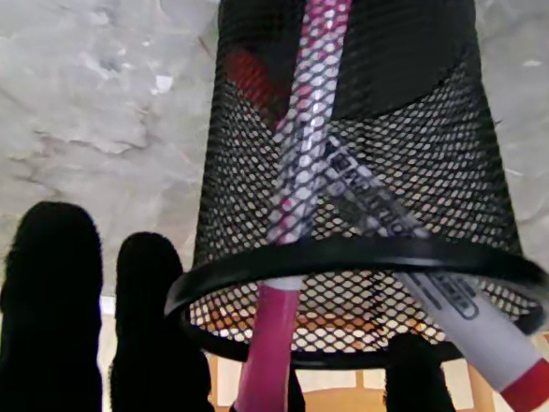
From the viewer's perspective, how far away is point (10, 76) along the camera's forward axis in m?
0.190

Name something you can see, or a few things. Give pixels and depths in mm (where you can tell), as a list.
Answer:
- black mesh pen cup (363,136)
- red cap (532,388): 96 mm
- pink pen (313,109): 99 mm

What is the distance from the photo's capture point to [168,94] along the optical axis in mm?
194

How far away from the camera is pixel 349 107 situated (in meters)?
0.103

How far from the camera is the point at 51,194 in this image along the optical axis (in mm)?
266

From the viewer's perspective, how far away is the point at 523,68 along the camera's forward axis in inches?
6.78

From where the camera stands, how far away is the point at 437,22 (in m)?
0.116

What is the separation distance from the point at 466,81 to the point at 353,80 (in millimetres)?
28

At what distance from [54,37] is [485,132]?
139mm

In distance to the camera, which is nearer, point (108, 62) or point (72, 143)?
point (108, 62)

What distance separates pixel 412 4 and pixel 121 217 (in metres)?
0.213

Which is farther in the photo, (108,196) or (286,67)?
(108,196)

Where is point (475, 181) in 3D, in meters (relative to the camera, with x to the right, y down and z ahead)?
(0.040, -0.005, 0.099)

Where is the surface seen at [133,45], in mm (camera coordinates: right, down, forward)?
(-47, -54, 174)

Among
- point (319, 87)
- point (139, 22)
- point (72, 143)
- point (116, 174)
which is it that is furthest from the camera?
point (116, 174)

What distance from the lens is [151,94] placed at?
0.195 metres

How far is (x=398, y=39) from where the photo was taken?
0.110m

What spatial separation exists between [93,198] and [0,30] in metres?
0.111
